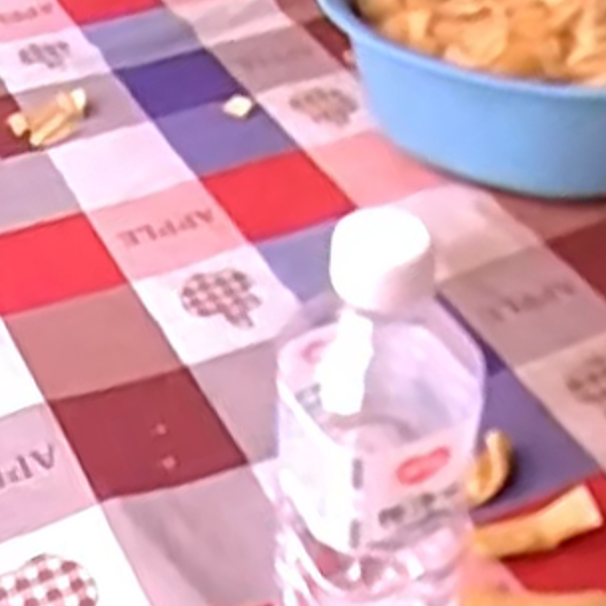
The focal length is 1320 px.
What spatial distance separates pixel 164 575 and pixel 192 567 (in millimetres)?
13

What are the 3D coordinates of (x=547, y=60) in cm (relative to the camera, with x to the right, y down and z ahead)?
(13.8, -13.7, 74.4)

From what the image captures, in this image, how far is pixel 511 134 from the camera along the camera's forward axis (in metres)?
0.729

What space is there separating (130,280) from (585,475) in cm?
26.8

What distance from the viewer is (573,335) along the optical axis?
70.0cm

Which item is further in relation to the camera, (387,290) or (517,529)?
(517,529)

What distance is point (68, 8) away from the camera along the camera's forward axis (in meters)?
0.970

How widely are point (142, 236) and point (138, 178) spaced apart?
5.7cm

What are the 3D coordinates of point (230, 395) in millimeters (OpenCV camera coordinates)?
(-36, 45, 662)

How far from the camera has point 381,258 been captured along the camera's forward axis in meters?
0.400

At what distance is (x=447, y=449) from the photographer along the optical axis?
43.9 centimetres

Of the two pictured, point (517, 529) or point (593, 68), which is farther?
point (593, 68)

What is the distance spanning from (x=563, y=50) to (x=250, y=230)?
8.11 inches

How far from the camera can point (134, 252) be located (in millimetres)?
755

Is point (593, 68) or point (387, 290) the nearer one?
point (387, 290)

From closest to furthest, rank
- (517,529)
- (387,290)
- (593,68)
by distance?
1. (387,290)
2. (517,529)
3. (593,68)

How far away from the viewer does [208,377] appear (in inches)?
26.60

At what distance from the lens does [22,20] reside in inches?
37.74

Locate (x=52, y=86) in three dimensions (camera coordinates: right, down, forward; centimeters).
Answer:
(-17.1, -14.8, 88.7)

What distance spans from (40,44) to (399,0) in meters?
0.290

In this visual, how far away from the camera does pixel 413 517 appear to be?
454 mm

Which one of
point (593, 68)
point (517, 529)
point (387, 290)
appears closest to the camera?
point (387, 290)

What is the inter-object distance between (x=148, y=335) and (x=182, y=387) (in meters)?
0.043
